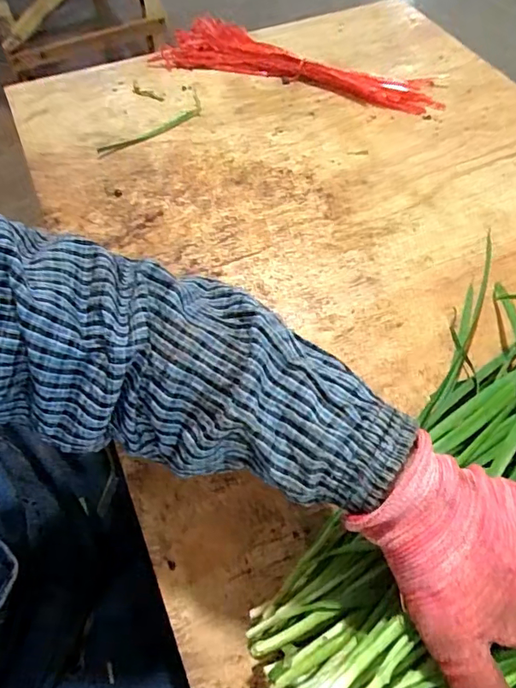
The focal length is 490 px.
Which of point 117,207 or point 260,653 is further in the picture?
point 117,207

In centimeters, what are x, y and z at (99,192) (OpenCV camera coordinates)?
(-17.0, -16.2, 52.7)

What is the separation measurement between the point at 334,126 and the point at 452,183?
0.152 metres

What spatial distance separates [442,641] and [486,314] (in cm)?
29.9

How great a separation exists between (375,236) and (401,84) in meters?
0.253

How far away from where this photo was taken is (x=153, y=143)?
1.838 ft

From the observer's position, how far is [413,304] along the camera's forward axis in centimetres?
44.3

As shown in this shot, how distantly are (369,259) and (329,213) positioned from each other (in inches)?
2.79

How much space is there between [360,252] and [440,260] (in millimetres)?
76

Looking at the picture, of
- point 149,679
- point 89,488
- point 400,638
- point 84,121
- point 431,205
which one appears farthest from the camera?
point 84,121

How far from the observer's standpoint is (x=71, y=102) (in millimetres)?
590

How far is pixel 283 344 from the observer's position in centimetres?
25.7

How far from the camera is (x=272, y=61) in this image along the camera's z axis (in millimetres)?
617

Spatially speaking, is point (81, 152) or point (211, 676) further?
point (81, 152)

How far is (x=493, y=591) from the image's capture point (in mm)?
218

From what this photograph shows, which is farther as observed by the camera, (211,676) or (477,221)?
(477,221)

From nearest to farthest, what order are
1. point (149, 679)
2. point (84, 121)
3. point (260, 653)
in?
point (260, 653)
point (149, 679)
point (84, 121)

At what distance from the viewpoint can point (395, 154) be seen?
0.550 meters

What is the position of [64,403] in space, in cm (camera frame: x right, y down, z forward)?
(-10.1, 3.1, 25.8)

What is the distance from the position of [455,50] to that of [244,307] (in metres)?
0.605

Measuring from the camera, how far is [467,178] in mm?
529

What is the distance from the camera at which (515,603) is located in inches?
8.46

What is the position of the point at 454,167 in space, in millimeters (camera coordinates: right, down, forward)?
(217, -194, 542)
